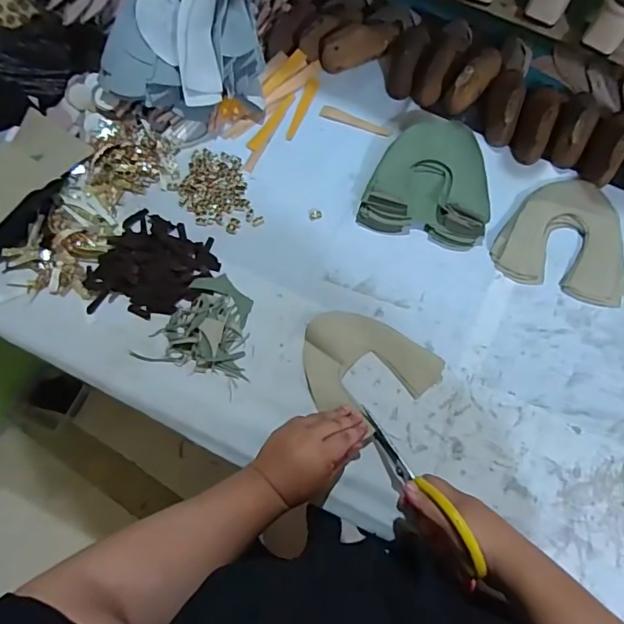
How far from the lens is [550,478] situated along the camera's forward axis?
57.7 centimetres

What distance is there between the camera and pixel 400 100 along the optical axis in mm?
759

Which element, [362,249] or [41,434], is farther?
[41,434]

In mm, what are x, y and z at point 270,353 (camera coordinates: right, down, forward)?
(-55, 55, 632)

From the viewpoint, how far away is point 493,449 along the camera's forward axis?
0.587 meters

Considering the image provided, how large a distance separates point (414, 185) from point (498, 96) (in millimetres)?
205

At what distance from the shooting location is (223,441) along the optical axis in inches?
23.05

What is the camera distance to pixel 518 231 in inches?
26.26

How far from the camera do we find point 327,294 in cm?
66.0

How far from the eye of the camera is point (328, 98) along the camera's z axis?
771mm

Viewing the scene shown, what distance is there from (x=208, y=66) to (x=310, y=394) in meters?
0.477

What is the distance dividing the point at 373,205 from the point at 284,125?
207 millimetres

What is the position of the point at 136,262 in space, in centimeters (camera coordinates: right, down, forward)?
(-23.6, -6.7, 65.2)

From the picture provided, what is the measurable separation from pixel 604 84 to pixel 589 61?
0.060m

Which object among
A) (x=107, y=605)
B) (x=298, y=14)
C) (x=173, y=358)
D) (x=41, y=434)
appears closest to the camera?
(x=107, y=605)

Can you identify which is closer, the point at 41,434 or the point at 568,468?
the point at 568,468

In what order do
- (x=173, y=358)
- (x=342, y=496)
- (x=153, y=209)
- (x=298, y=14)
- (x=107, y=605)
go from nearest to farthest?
1. (x=107, y=605)
2. (x=342, y=496)
3. (x=173, y=358)
4. (x=153, y=209)
5. (x=298, y=14)

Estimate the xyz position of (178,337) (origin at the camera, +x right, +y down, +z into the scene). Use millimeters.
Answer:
(-176, 34, 639)

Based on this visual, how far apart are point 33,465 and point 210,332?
3.484 feet

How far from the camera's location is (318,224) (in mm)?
694

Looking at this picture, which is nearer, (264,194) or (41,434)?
(264,194)

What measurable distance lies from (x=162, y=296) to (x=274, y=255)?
0.162 m

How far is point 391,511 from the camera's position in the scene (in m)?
0.565
